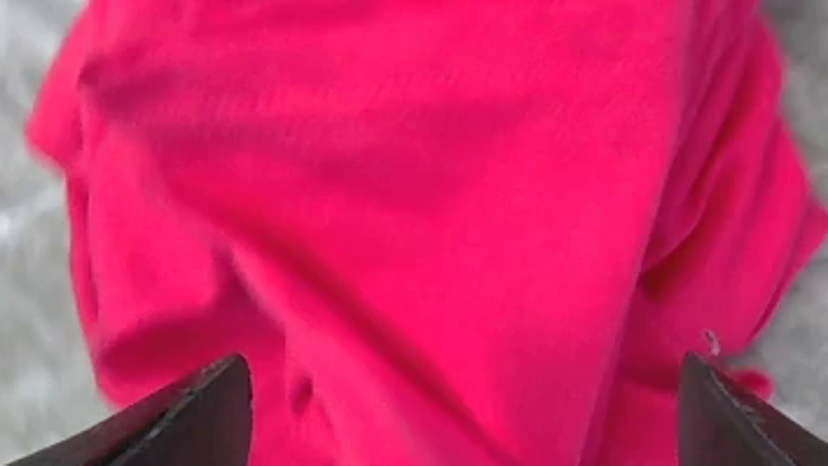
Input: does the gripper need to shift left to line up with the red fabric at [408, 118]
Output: Yes
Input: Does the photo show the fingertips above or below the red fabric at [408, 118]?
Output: Below
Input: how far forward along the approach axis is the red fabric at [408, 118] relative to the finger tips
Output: 6.3 centimeters
